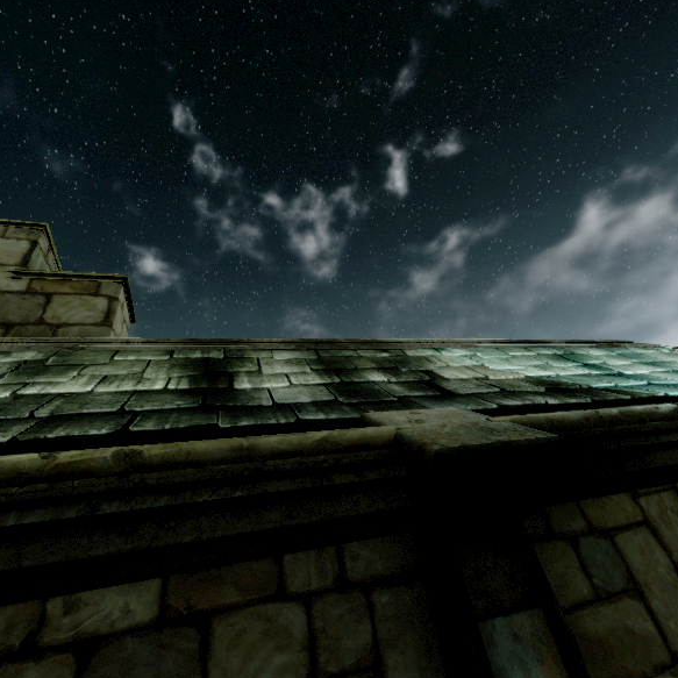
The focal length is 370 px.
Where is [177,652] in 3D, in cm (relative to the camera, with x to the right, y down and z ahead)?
(-57, 111, 137)

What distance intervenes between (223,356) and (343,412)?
1556mm

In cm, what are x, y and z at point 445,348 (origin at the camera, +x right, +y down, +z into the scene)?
(125, 11, 426)

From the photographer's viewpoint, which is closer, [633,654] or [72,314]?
[633,654]

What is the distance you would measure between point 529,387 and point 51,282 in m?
4.82

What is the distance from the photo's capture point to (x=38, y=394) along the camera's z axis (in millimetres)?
2433

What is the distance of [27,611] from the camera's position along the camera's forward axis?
1347 mm

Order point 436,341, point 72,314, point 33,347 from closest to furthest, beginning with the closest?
point 33,347, point 72,314, point 436,341

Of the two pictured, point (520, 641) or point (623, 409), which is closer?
point (520, 641)

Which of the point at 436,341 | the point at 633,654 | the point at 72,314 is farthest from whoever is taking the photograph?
the point at 436,341

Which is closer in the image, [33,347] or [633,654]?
[633,654]

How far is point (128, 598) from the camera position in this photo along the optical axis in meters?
1.43

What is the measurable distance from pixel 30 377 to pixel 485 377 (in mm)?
3570

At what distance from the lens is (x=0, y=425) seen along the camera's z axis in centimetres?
195

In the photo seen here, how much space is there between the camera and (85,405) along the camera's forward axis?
2267mm

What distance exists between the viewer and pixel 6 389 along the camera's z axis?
8.13ft

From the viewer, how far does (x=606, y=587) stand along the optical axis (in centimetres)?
185

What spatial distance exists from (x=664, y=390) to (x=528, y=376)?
1.11 m

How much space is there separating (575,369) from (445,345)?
1369 millimetres

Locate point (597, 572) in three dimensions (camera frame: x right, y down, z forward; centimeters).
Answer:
(131, 119, 187)

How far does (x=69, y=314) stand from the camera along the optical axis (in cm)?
382

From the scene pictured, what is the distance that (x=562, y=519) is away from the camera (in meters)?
2.01

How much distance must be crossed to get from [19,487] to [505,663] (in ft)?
6.22
